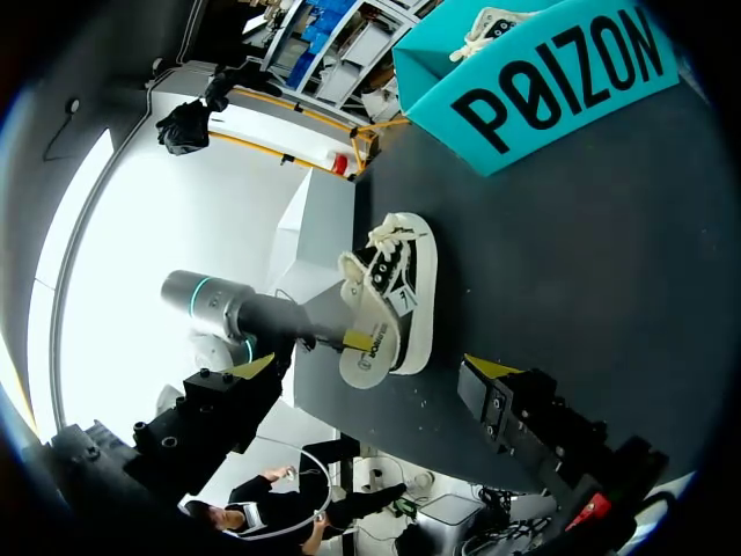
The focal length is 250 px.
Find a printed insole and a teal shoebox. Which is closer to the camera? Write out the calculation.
Printed insole: pixel (364, 370), depth ~ 29.8 cm
Teal shoebox: pixel (515, 109), depth ~ 18.5 cm
Compare the depths: 18.5 < 29.8
Answer: teal shoebox
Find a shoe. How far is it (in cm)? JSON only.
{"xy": [389, 275], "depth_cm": 33.2}
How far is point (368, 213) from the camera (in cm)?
58.0
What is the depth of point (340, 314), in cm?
57.9
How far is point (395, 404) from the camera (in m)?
0.356
